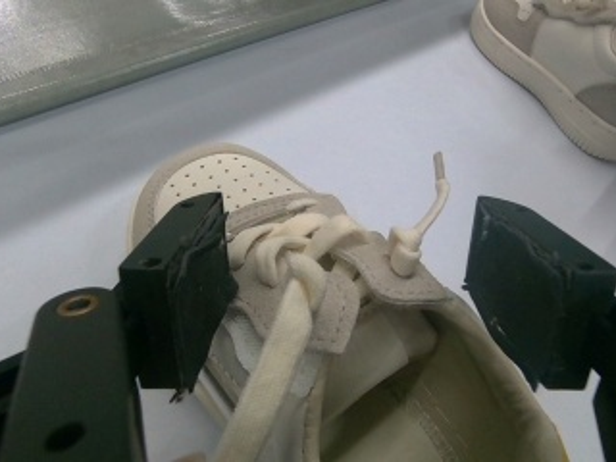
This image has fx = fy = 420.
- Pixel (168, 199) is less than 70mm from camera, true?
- no
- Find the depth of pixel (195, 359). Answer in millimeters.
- Roughly 81mm from the viewpoint.
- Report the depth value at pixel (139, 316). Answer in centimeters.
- It's 7.3cm away.
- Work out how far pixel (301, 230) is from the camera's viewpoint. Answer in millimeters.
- Pixel (301, 230) sits about 96mm away.
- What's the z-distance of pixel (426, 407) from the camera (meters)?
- Looks like 0.130m.
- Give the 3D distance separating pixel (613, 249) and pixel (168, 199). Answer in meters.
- Best guess: 0.217m.
